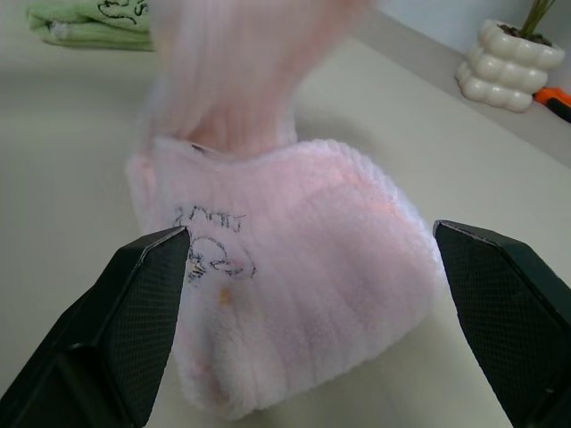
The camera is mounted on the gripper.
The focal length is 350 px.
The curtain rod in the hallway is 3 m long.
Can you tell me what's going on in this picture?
A gripper's two dark jaws frame a fluffy pink towel with dark stitching on a pale surface, with a green towel, a white planter and an orange and black item farther back.
What's the camera's distance to the folded towel at <294, 259> (inches)?
5.6
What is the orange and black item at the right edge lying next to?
The white bubbly planter
How far apart, point to point, are pixel <280, 112> and pixel <305, 268> (inches)?
4.4
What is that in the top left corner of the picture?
A green folded towel with dark stitching
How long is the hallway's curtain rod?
3 m
